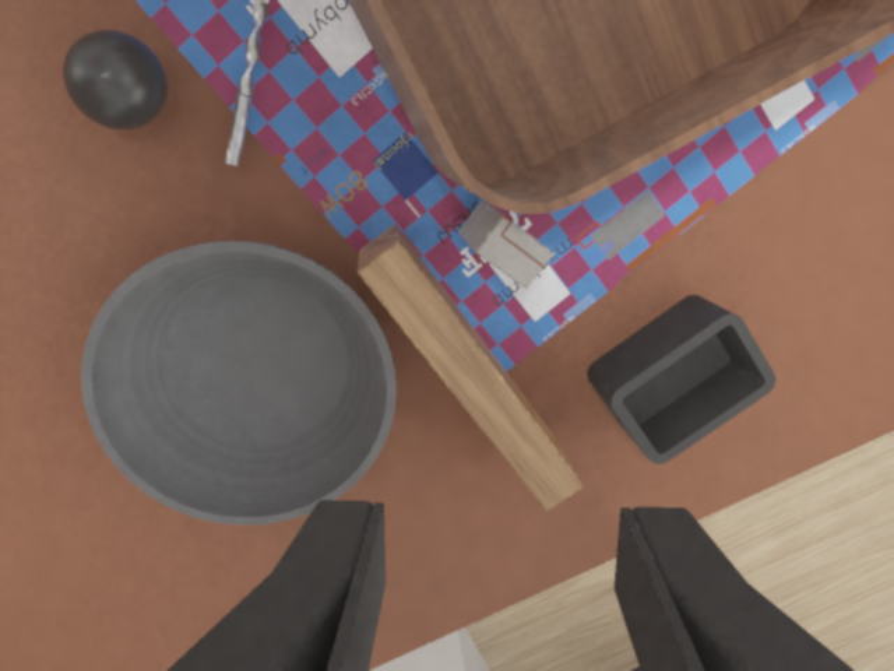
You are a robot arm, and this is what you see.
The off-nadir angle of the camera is 19°.
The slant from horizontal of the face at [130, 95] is 38°.
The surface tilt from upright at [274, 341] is 90°.
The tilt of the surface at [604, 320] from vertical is 90°.
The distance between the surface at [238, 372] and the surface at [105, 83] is 14.6 centimetres.
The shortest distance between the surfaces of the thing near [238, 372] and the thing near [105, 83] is 5.5 centimetres.
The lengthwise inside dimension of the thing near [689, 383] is 6.6 centimetres.
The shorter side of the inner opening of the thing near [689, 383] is 4.1 centimetres.
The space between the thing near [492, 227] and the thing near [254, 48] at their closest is 10.9 centimetres.
